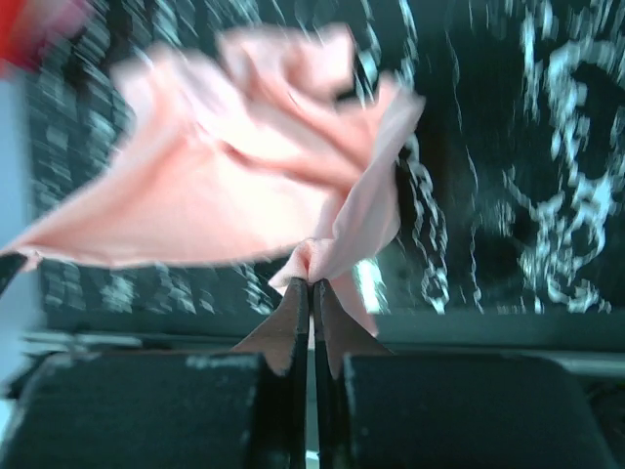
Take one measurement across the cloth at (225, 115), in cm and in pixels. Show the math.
Actual size ≈ 29.4 cm
Edges: (197, 265), (242, 29)
Size in the image = √((242 − 197)² + (265 − 29)²) = 240 px
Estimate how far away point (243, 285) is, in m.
0.480
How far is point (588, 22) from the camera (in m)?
0.306
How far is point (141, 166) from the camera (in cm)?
43.2
